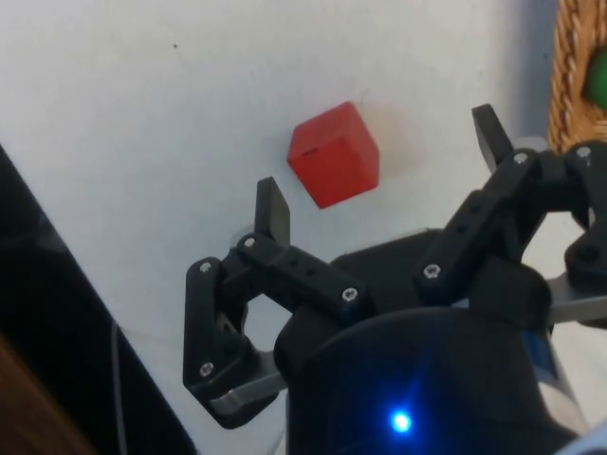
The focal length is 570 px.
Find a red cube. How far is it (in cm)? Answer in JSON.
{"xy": [334, 154], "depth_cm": 39.5}
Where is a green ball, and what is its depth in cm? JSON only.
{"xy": [593, 89], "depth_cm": 36.3}
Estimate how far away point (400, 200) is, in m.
0.476
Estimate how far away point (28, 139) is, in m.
0.482
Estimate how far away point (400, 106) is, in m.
0.421
